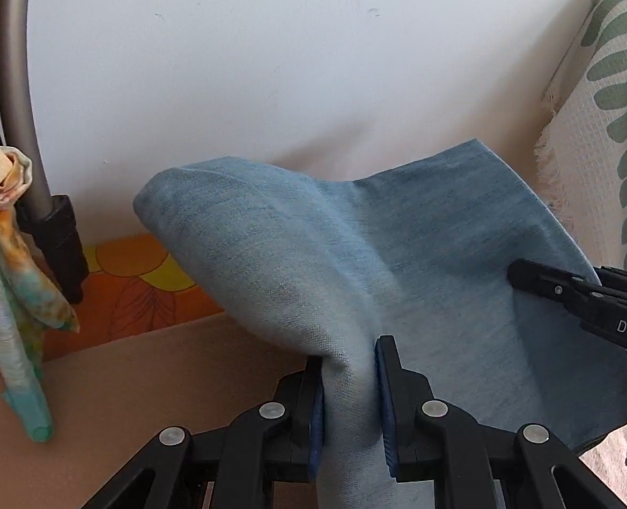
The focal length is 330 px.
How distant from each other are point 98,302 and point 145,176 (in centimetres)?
9.0

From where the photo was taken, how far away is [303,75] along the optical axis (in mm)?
208

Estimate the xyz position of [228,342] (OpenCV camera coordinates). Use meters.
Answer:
(-0.051, 0.051, 0.185)

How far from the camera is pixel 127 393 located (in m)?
0.145

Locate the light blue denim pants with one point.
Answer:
(386, 270)

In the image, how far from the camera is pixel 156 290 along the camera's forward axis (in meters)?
0.197

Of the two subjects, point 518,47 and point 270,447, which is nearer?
point 270,447

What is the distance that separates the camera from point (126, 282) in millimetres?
194

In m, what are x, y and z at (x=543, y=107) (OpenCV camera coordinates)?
(0.325, -0.220, 0.357)

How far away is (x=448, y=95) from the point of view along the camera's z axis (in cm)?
28.5

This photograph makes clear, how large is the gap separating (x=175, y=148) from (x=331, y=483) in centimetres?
20.9

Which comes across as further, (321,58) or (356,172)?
(356,172)

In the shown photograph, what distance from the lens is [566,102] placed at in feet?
0.982

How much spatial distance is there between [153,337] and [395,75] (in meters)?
0.264

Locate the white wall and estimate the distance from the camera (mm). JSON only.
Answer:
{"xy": [279, 40], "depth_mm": 179}

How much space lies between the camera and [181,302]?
0.645ft

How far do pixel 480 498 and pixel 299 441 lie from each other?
4.5 centimetres

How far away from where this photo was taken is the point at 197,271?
121mm

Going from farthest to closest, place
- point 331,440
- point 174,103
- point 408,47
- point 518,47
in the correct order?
1. point 518,47
2. point 408,47
3. point 174,103
4. point 331,440
